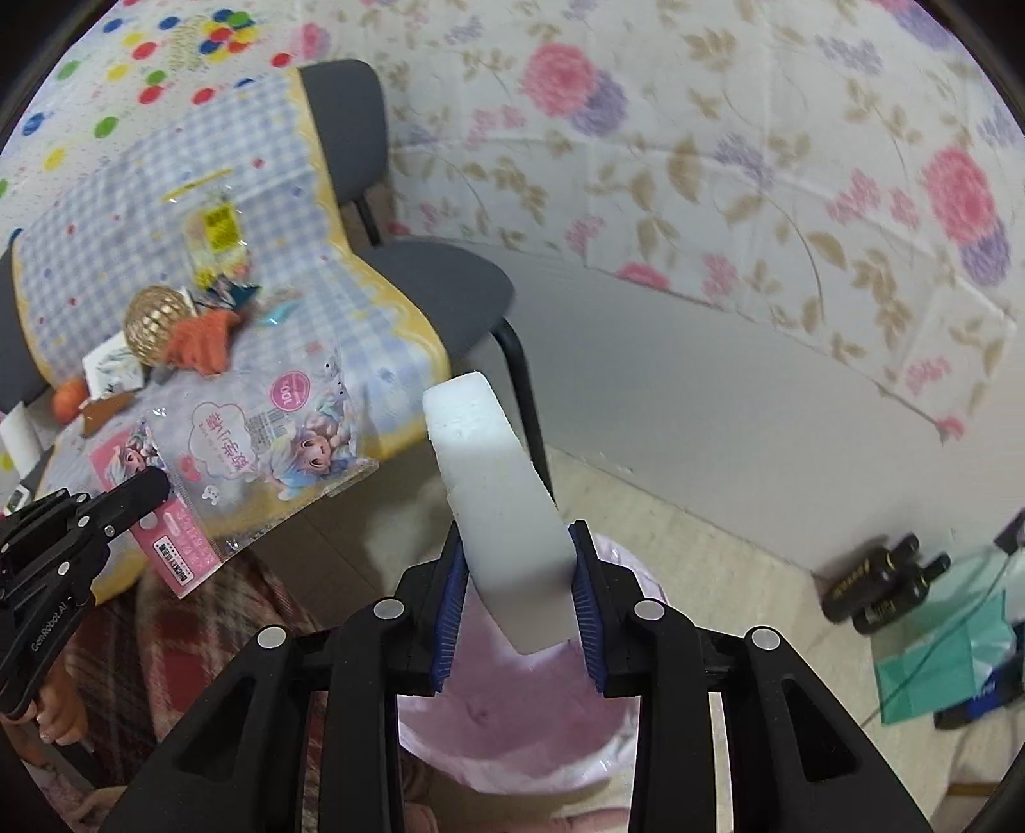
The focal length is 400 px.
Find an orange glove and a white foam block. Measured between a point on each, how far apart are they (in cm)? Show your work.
Orange glove: at (197, 345), depth ≈ 28.4 cm
White foam block: at (521, 556), depth ≈ 10.4 cm
Offset across the image ≈ 33.4 cm
Depth offset = 28.4 − 10.4 = 18.0 cm
Distance = √(offset across the image² + depth offset²) = √(33.4² + 18.0²) = 37.9 cm
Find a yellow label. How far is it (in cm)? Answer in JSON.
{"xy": [222, 229], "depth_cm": 38.9}
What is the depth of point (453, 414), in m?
0.153
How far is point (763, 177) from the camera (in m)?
0.294
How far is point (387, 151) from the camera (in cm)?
46.7
